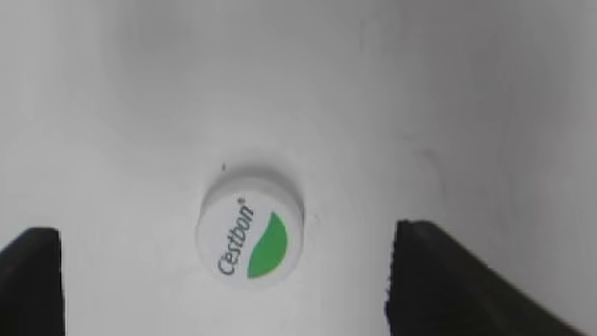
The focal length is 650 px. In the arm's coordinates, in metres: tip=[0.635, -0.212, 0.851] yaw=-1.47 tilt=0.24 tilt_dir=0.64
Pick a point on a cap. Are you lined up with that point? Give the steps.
Cap: at (252, 234)
Going straight down, the gripper lands at: (253, 172)
Offset right in the image ≈ 0.000 m
Offset up in the image ≈ -0.016 m
Image right, in the arm's axes = (cos(yaw), sin(yaw)) = (cos(-1.47), sin(-1.47)) = (0.101, -0.995)
Image up, in the arm's axes = (-sin(yaw), cos(yaw)) = (0.995, 0.101)
Move = offset right × image right + offset up × image up = 0.000 × (0.101, -0.995) + (-0.016) × (0.995, 0.101) = (-0.016, -0.002) m
New position = tip + move = (0.635, -0.212) + (-0.016, -0.002) = (0.619, -0.214) m
Distance to move = √((-0.016)² + (-0.002)²) = 0.016 m
Lined up (within 0.02 m)? 0.016 < 0.02, so yes
